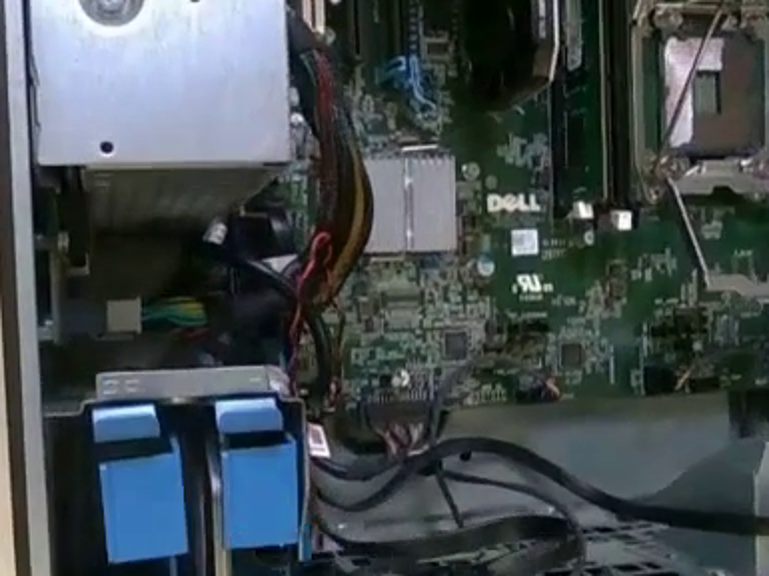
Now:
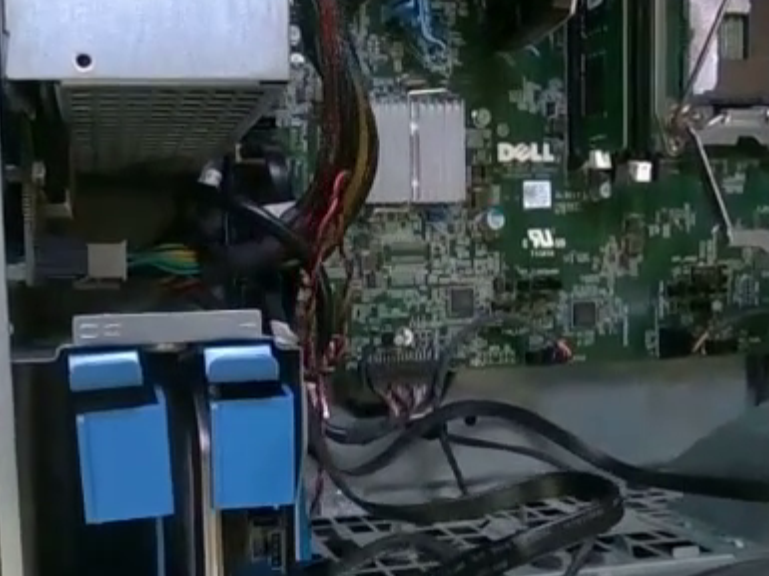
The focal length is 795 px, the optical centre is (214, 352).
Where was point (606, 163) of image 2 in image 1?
[588, 213]
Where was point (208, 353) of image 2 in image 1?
[219, 405]
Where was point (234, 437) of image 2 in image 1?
[243, 482]
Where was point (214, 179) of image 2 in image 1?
[220, 234]
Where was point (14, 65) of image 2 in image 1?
[46, 152]
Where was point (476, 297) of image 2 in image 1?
[468, 339]
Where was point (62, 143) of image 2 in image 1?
[84, 212]
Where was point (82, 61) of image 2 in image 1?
[106, 147]
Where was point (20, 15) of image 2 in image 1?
[51, 108]
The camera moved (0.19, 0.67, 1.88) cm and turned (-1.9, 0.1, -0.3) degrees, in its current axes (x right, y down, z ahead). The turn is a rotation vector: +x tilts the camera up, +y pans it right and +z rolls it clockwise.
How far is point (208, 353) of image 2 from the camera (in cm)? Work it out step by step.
Same point in image 1: (219, 405)
Lens distortion: small
With the camera's turn undone = (219, 405) rotated by (1.9, -0.1, 0.3) degrees = (217, 379)
Disparity in y = 379 − 353 = 26 px
Pixels from centre = 379 − 352 = 27 px
Depth = (focal length × move down − pixels from centre × move ahead) ÷ disparity = (795 × 0.67 − 27 × 1.88) ÷ 26 = (532.65 − 50.76) ÷ 26 = 481.89 ÷ 26 = 18.5 cm
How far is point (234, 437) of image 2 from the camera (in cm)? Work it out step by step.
Same point in image 1: (243, 482)
Lens distortion: small
With the camera's turn undone = (243, 482) rotated by (1.9, -0.1, 0.3) degrees = (241, 455)
Disparity in y = 455 − 437 = 18 px
Pixels from centre = 455 − 352 = 103 px
Depth = (focal length × move down − pixels from centre × move ahead) ÷ disparity = (795 × 0.67 − 103 × 1.88) ÷ 18 = (532.65 − 193.64) ÷ 18 = 339.01 ÷ 18 = 18.8 cm
